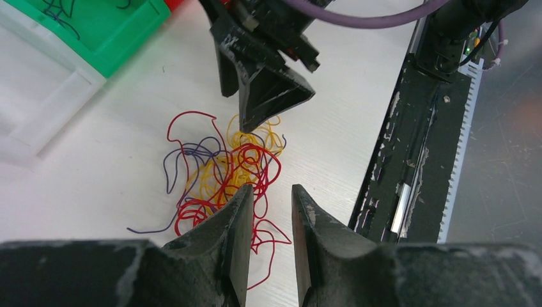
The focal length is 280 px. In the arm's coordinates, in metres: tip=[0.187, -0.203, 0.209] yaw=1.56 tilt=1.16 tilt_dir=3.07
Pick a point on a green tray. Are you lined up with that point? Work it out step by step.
Green tray: at (124, 29)
Going straight down, the gripper lands at: (253, 212)
Offset right in the image ≈ -0.157 m
Offset up in the image ≈ 0.208 m
Image right, in the arm's axes = (cos(yaw), sin(yaw)) = (cos(1.56), sin(1.56)) = (0.011, 1.000)
Image up, in the arm's axes = (-sin(yaw), cos(yaw)) = (-1.000, 0.011)
Move = offset right * image right + offset up * image up = -0.157 * (0.011, 1.000) + 0.208 * (-1.000, 0.011) = (-0.210, -0.155) m
Target = tip + move = (0.187, -0.203) + (-0.210, -0.155) = (-0.023, -0.358) m
Distance to move = sqrt((-0.210)^2 + (-0.155)^2) = 0.261 m
Lined up (within 0.02 m)? 0.261 >= 0.02, so no
